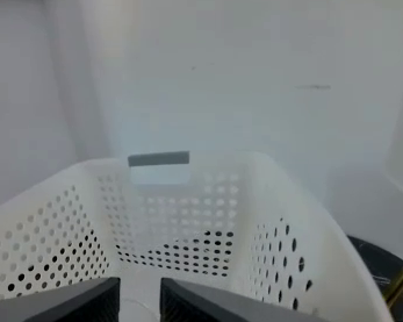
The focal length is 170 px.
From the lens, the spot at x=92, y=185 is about 221 mm away.
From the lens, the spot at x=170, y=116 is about 538 mm away.
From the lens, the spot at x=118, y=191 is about 224 mm away.
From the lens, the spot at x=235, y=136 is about 456 mm away.
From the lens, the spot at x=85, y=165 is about 213 mm away.
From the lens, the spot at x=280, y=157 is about 413 mm away.
